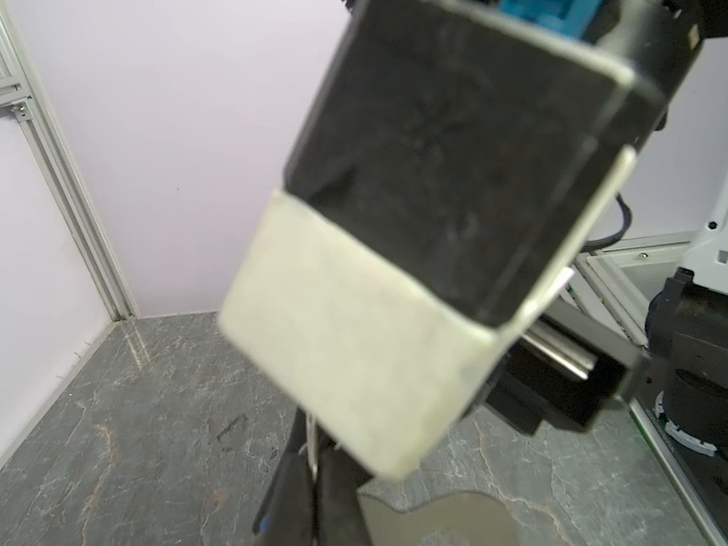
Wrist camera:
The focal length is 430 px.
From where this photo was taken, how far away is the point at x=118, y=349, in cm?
The camera is 65.5 cm from the point at x=118, y=349.
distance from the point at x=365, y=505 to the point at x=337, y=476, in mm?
Around 236 mm.
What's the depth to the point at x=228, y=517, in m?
I'd estimate 0.415 m.
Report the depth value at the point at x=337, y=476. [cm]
The camera is 8.7 cm from the point at x=337, y=476.
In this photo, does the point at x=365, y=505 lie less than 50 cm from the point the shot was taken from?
Yes
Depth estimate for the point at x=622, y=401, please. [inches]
Maybe 4.5 in.
